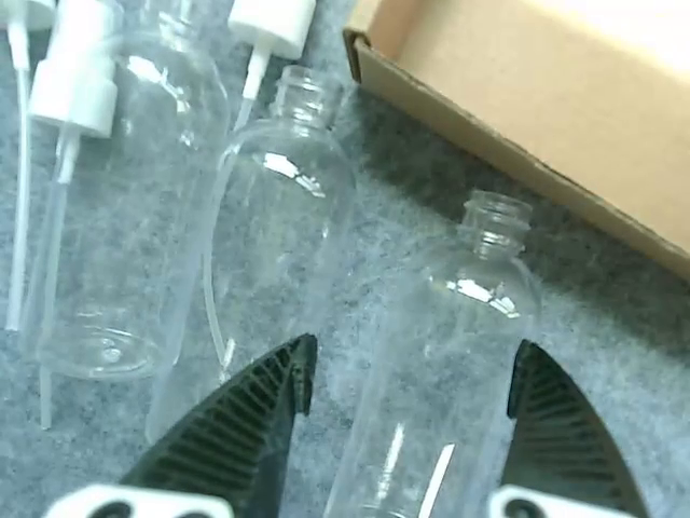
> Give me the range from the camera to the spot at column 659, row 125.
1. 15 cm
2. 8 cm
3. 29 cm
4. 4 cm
1
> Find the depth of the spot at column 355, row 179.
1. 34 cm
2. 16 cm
2
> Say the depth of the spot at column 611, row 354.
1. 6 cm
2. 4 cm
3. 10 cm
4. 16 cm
4
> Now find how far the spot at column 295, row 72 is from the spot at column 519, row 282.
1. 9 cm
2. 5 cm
1
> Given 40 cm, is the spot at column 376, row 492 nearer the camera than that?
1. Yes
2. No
1
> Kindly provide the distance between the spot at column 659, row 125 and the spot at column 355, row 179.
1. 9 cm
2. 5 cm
1
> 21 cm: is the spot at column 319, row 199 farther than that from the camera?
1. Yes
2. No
2
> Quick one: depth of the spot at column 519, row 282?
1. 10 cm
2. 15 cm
2
